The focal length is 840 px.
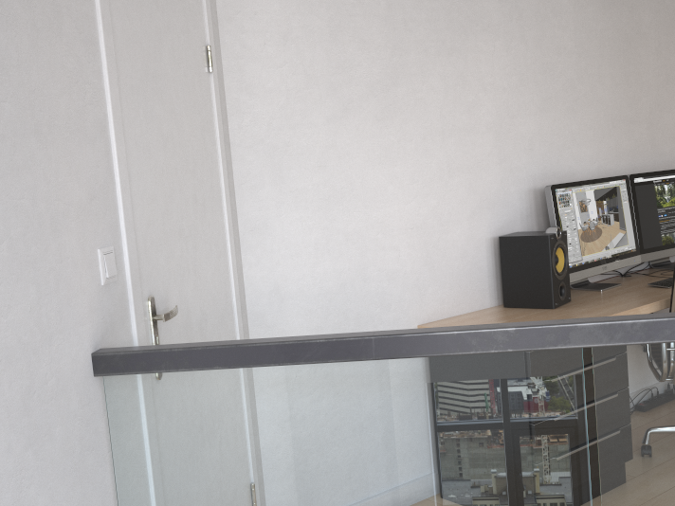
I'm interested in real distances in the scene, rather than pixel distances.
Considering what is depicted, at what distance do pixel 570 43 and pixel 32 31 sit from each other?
10.4 feet

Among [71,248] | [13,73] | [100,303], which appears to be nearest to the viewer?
[13,73]

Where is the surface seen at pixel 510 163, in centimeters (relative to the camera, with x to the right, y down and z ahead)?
(81, -42, 393)

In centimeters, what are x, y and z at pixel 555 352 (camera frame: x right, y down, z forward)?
(43, 20, 166)

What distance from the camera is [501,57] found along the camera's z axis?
12.7ft

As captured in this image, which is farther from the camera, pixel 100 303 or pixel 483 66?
pixel 483 66

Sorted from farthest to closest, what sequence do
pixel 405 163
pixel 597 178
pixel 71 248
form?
pixel 597 178 > pixel 405 163 > pixel 71 248

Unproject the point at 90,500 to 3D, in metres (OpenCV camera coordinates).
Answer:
(-0.50, 0.50, 1.71)

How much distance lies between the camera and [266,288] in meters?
3.12

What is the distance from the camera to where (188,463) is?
178 centimetres

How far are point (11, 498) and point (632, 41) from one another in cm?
406

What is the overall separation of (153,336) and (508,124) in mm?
2347

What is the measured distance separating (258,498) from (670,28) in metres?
4.01

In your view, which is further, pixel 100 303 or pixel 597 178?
pixel 597 178

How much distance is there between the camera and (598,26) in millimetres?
4314

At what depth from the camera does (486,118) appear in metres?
3.82

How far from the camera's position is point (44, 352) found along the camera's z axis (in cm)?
156

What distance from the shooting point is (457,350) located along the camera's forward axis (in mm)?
1658

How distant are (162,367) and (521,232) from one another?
2.49 metres

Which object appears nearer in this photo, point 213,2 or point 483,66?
point 213,2

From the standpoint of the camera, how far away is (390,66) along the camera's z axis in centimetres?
346

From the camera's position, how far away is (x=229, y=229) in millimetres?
2885

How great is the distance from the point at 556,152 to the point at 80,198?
2.90 meters
